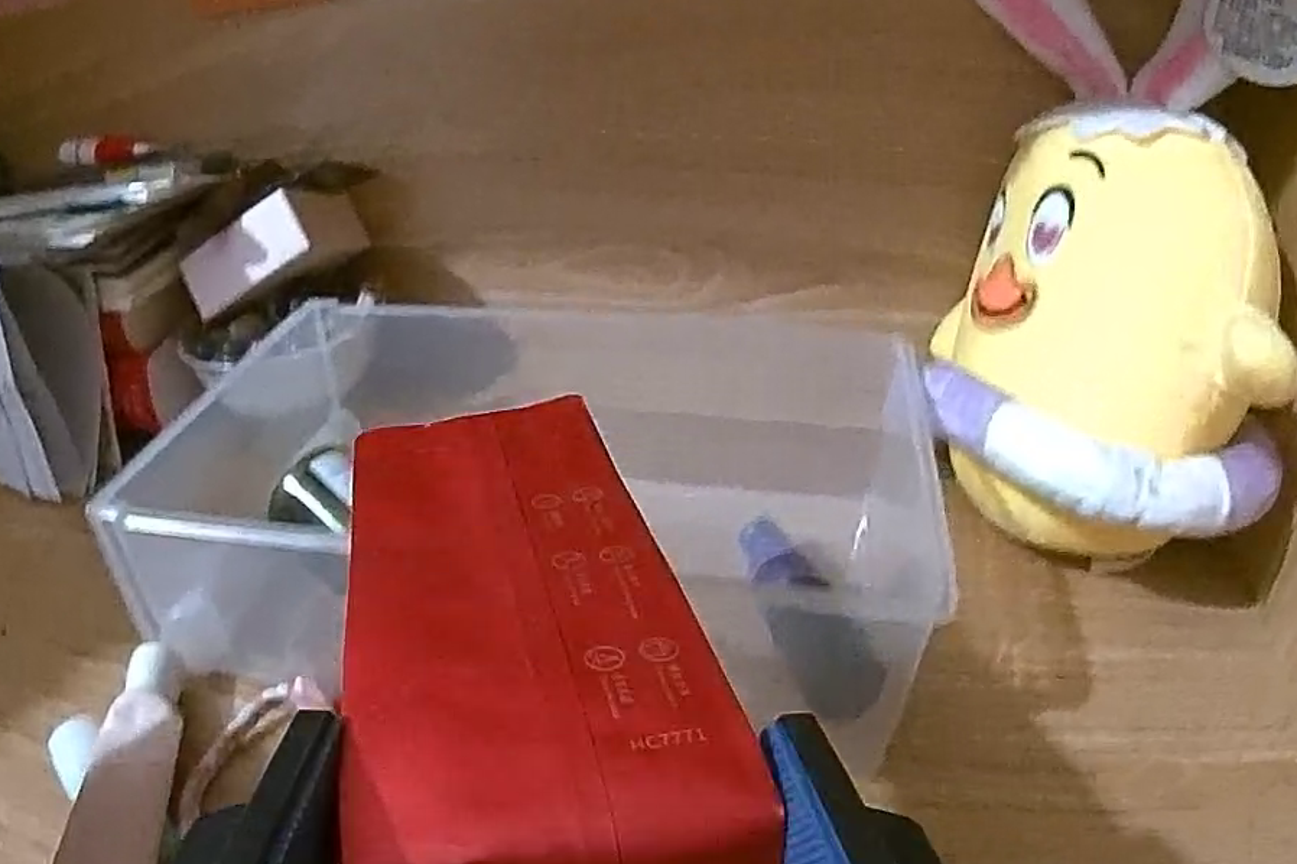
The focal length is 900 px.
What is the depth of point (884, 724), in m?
0.235
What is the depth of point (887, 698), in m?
0.228
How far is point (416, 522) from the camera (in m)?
0.157
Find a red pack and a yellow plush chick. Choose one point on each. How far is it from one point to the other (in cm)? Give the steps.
Red pack: pixel (561, 804), depth: about 10.1 cm
Yellow plush chick: pixel (1122, 295), depth: about 24.3 cm
Offset in the image plane: about 21.5 cm
Depth offset = 24.3 - 10.1 = 14.2 cm
Total distance = sqrt(offset in the image plane^2 + depth offset^2) = sqrt(21.5^2 + 14.2^2) = 25.8 cm
